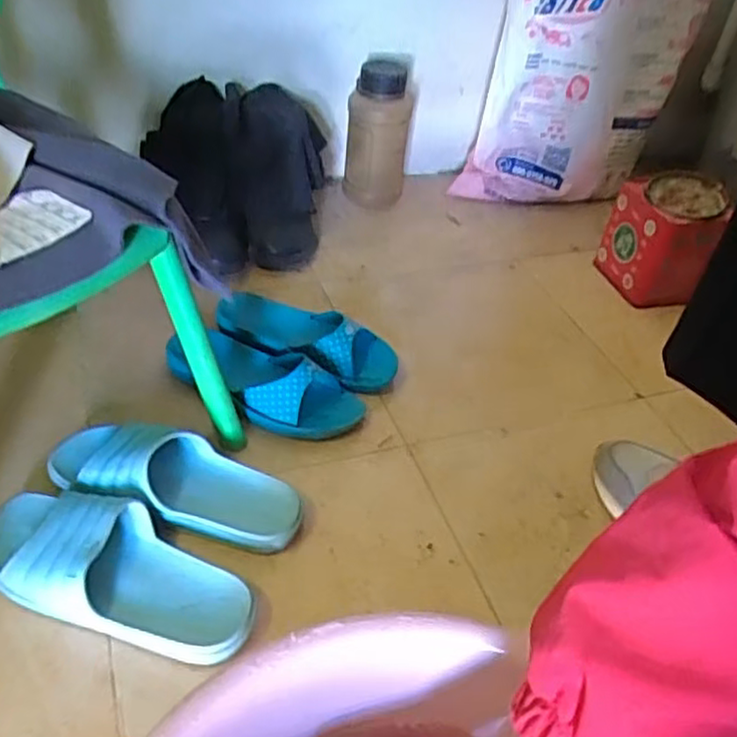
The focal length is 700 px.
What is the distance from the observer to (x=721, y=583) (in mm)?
293

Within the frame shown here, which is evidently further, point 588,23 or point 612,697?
point 588,23

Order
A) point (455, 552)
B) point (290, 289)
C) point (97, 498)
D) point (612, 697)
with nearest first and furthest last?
point (612, 697)
point (97, 498)
point (455, 552)
point (290, 289)

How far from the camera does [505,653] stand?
16.44 inches

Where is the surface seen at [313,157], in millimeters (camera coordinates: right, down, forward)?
(-77, -298, 989)

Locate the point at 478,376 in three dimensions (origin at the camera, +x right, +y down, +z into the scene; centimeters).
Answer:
(12.9, 1.0, 82.5)

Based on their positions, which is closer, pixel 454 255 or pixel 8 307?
pixel 8 307

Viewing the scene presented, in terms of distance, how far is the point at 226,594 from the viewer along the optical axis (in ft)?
1.79

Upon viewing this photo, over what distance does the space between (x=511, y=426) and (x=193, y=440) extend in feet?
1.13

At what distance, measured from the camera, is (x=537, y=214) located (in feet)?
3.66

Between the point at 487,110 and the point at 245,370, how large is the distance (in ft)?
1.99

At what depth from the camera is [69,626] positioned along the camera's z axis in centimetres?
53.9

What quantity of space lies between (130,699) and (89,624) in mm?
64

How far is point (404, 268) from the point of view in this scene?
95.3 centimetres

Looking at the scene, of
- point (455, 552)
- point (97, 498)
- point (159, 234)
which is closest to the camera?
point (159, 234)

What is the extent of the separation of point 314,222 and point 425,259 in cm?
16.3

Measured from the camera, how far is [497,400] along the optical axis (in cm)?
79.8

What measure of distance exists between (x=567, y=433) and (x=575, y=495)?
9.0cm

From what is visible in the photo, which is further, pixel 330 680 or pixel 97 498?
pixel 97 498

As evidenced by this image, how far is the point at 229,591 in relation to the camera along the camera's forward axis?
54.9 cm

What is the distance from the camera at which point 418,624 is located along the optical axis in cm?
41.6

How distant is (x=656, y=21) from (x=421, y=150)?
0.39 meters

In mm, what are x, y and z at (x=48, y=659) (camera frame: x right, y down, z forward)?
(-238, 217, 523)
